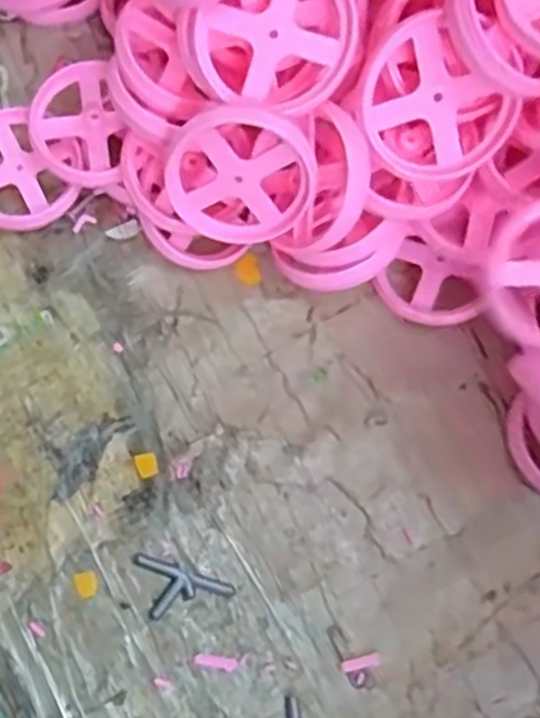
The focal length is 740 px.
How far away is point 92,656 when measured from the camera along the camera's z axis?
1.052ft

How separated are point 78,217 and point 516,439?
244mm

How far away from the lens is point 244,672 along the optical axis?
1.096ft

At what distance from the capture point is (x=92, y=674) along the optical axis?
318 mm

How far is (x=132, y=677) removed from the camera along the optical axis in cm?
32.2

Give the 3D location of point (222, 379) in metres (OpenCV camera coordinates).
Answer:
(-0.025, 0.011, 0.369)

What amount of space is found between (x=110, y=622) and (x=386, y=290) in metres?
0.21

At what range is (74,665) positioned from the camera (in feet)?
1.04

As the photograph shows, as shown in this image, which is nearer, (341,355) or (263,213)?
(263,213)

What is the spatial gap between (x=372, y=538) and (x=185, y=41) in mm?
240

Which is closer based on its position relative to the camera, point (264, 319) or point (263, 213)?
point (263, 213)

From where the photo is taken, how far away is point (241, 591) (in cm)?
34.4

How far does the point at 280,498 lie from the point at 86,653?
0.383ft

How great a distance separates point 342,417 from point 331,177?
0.380 ft

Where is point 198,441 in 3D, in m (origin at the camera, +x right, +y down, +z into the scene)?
(-0.036, 0.041, 0.358)

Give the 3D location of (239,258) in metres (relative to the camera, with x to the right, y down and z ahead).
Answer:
(-0.018, -0.050, 0.381)

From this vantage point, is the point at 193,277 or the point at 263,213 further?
the point at 193,277

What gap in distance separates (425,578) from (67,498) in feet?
0.57

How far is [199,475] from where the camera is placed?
13.88 inches

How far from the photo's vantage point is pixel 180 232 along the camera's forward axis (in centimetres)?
36.3

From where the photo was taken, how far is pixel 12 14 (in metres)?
0.40
